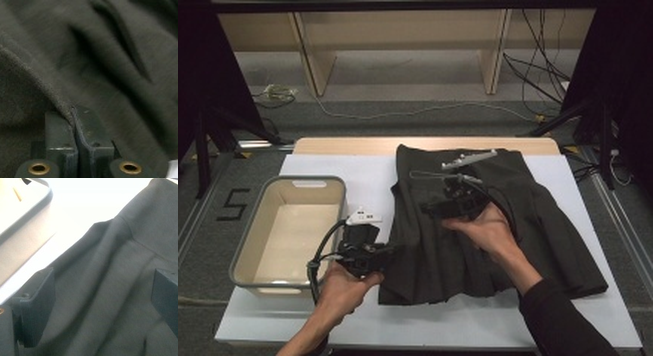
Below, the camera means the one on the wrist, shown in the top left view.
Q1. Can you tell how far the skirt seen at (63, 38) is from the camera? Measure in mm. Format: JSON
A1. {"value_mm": 243}

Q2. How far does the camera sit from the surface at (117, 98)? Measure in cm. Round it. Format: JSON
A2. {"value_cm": 25}

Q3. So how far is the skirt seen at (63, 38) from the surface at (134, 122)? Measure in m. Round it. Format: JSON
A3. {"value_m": 0.10}

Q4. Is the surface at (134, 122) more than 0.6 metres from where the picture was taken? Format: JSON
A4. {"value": false}

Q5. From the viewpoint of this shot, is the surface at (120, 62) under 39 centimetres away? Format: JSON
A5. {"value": true}

